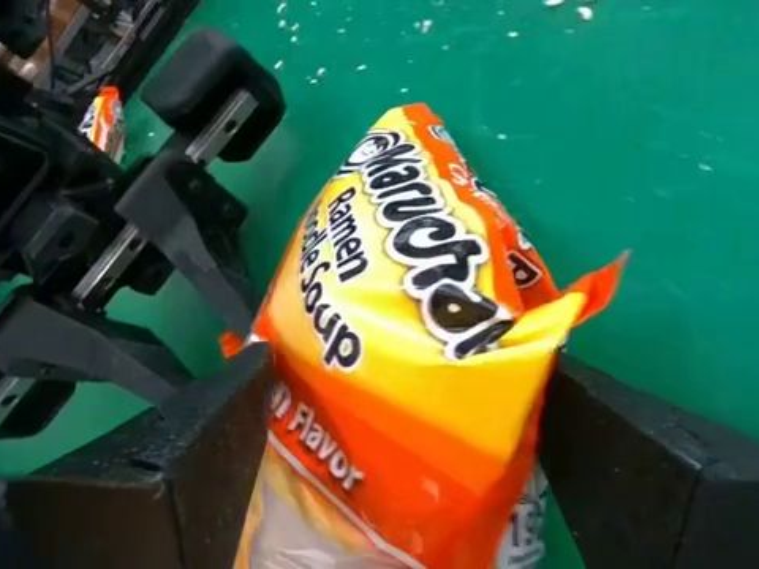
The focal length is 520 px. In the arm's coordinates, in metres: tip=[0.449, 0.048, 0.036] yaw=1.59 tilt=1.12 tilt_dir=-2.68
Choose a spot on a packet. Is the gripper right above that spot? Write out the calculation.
Packet: at (410, 318)
Spot straight below the gripper: (408, 372)
Gap right in the image ≈ 0.014 m
Gap up in the image ≈ 0.000 m
Image right, in the arm's axes = (cos(yaw), sin(yaw)) = (cos(1.59), sin(1.59)) = (-0.019, 1.000)
Image up, in the arm's axes = (-sin(yaw), cos(yaw)) = (-1.000, -0.019)
Move = gap right · image right + gap up · image up = 0.014 · (-0.019, 1.000) + 0.000 · (-1.000, -0.019) = (0.000, 0.014) m
New position = tip + move = (0.449, 0.048) + (0.000, 0.014) = (0.449, 0.062) m
Length of the move = √(0.000² + 0.014²) = 0.014 m
Lined up (within 0.02 m)? 0.014 < 0.02, so yes
